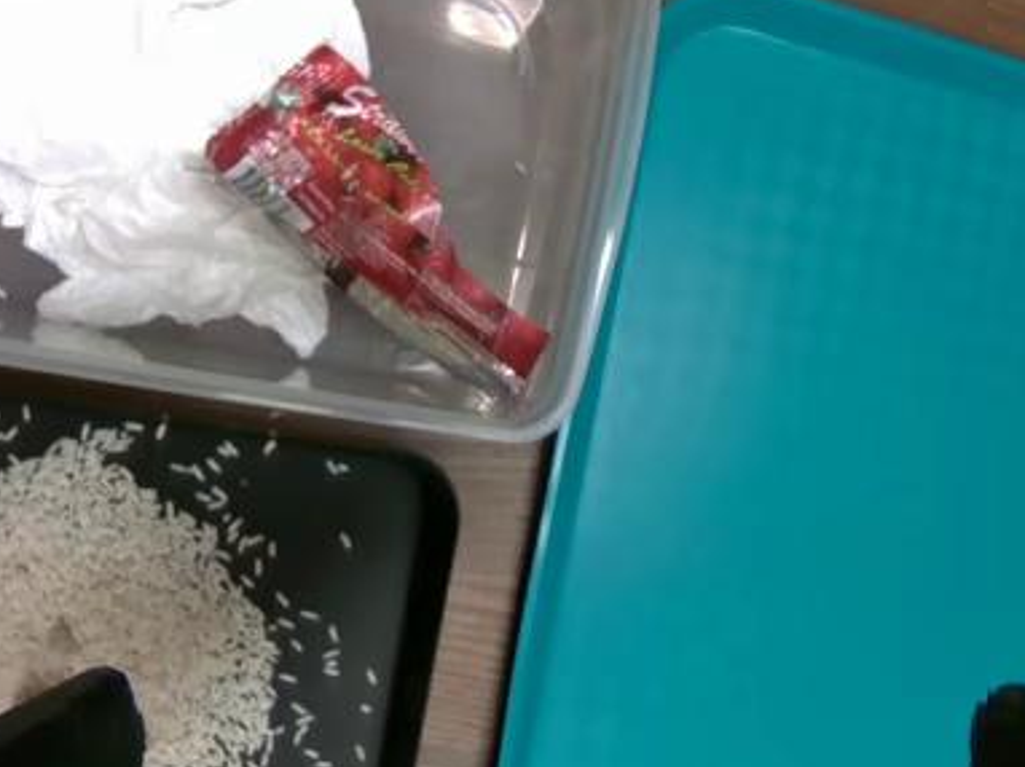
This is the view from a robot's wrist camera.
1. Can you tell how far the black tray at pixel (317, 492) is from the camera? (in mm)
It's roughly 337 millimeters from the lens.
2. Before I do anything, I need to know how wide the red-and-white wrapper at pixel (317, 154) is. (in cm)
Roughly 4.6 centimeters.
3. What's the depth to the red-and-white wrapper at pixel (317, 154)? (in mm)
The depth is 293 millimeters.
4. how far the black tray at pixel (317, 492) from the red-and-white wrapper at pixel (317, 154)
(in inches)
About 5.0 inches.
